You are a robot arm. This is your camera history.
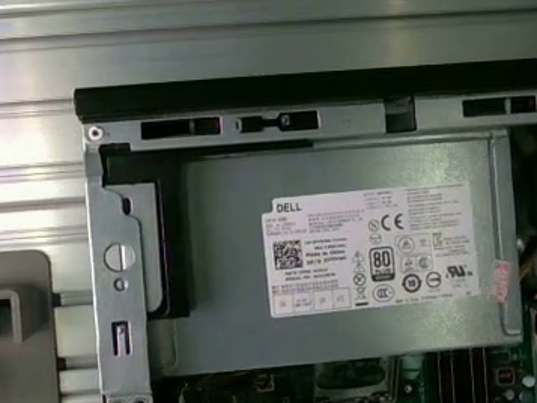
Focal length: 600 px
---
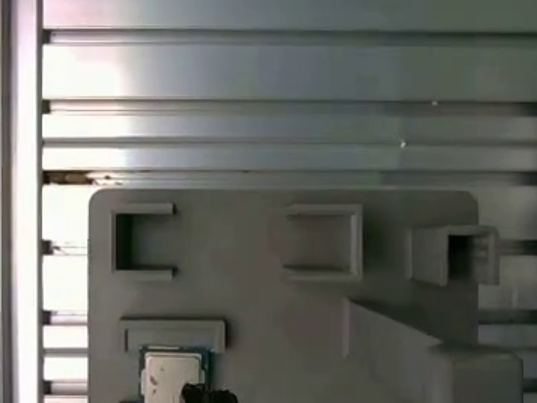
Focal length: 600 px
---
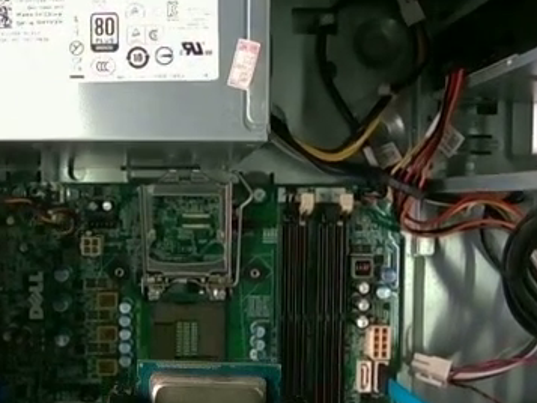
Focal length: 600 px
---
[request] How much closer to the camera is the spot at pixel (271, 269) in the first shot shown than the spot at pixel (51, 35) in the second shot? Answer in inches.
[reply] 4.5 inches
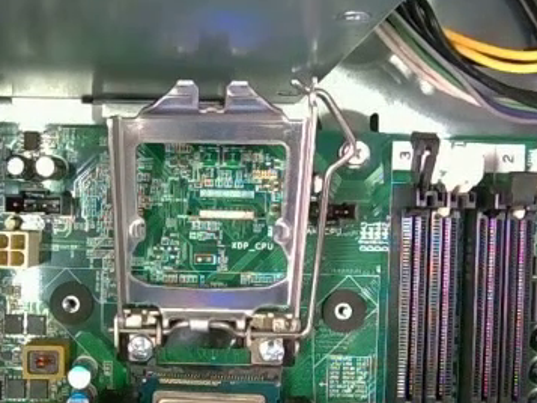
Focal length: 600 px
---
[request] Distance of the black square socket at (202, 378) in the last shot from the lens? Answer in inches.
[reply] 6.3 inches
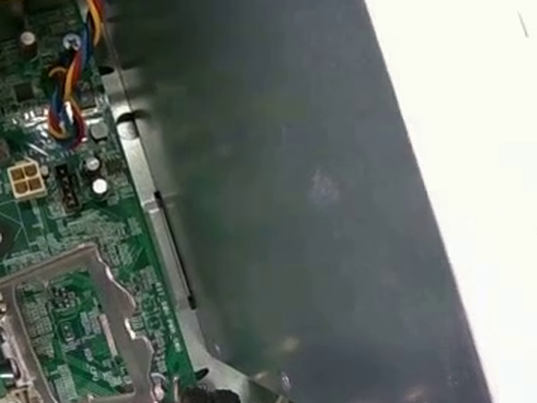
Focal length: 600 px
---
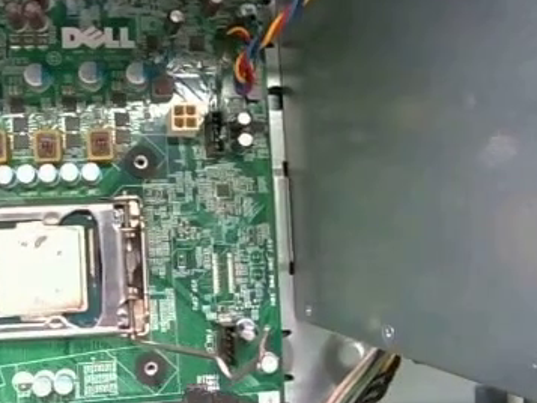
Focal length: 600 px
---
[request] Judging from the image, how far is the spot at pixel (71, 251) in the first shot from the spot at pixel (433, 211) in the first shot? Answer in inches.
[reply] 8.7 inches
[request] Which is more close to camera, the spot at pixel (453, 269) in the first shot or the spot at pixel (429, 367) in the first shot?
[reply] the spot at pixel (453, 269) in the first shot
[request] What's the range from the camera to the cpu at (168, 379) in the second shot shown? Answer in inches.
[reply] 12.2 inches
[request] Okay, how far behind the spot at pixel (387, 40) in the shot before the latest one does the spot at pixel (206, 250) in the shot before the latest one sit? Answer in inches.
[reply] 4.0 inches
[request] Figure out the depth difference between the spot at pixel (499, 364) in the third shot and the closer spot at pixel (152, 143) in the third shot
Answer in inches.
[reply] 5.3 inches
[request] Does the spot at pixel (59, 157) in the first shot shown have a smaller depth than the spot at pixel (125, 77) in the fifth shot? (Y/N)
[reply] N
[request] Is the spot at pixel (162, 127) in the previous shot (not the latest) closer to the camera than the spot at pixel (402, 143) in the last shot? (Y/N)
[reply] N
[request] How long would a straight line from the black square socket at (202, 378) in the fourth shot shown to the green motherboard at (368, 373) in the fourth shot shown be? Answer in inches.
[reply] 1.8 inches
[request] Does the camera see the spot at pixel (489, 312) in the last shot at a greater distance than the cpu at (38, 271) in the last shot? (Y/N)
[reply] N
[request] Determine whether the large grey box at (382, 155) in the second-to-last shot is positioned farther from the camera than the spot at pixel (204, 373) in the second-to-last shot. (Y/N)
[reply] N
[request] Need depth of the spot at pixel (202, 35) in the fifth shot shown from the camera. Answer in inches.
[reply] 5.0 inches
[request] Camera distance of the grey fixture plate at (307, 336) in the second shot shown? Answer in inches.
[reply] 13.2 inches
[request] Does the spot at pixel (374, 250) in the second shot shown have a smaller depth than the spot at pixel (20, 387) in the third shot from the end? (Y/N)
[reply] N
